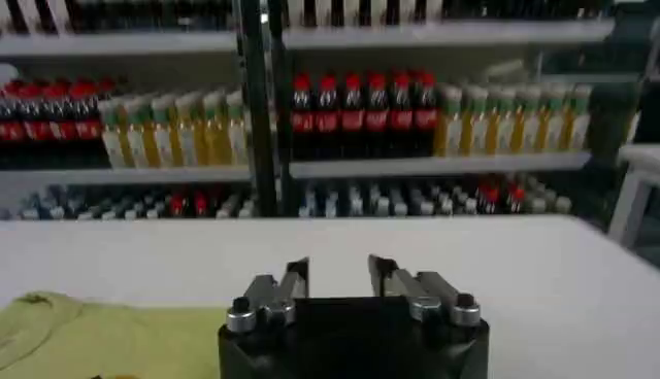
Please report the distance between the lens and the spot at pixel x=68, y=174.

1108 millimeters.

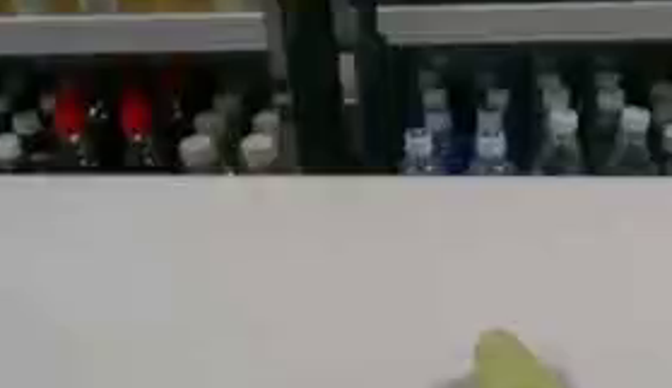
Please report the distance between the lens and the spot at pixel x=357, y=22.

808 millimeters.

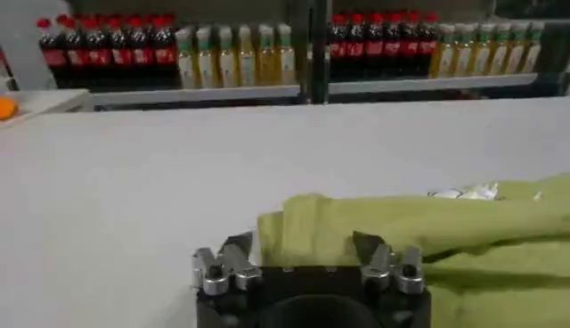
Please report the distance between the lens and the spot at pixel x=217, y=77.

1075 millimeters.

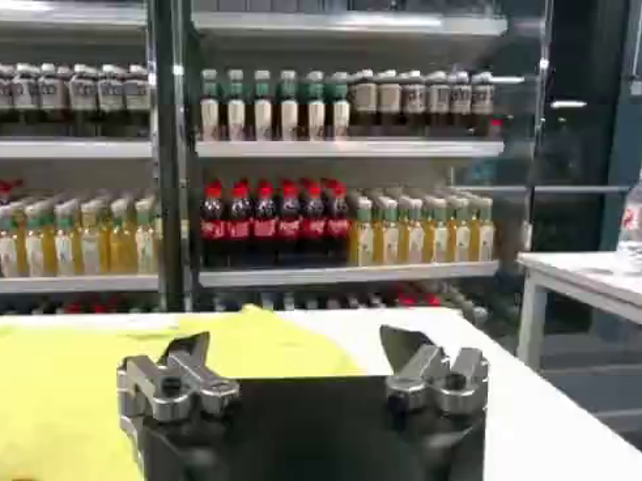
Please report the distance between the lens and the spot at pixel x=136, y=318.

666 millimeters.

